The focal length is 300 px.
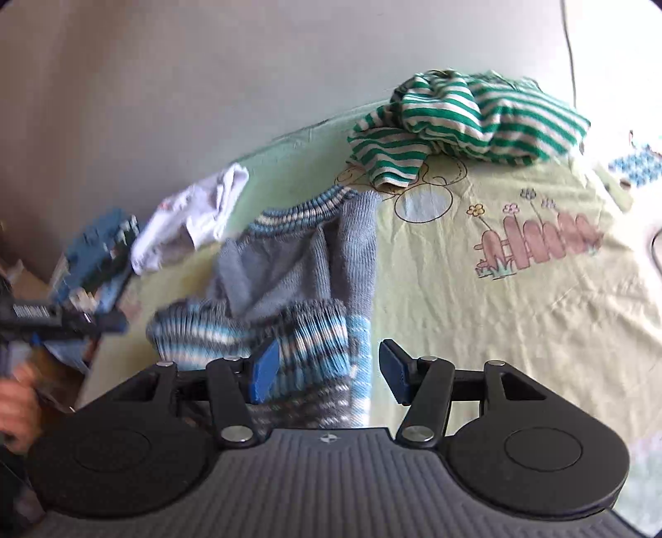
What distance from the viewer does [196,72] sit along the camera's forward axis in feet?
1.647

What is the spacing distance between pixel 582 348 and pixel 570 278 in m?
0.062

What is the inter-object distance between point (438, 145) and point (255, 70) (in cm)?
39.3

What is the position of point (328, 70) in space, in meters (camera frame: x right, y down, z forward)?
(-0.002, -0.369, 0.492)

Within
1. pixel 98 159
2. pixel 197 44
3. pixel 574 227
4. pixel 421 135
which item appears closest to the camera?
pixel 574 227

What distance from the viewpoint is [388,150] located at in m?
0.358

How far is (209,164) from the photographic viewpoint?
27.29 inches

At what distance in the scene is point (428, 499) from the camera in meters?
0.039

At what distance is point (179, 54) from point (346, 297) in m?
0.602

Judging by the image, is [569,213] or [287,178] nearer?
[569,213]

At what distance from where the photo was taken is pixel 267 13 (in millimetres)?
405

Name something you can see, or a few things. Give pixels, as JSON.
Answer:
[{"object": "thick striped hem", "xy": [314, 331]}]

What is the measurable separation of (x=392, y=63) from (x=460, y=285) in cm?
44.5

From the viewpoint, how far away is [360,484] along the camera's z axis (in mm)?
43

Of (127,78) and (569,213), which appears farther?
(127,78)

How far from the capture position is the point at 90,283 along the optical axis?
0.630 m

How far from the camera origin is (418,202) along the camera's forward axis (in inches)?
12.92

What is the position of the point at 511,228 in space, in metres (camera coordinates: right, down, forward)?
(0.170, -0.038, 0.252)
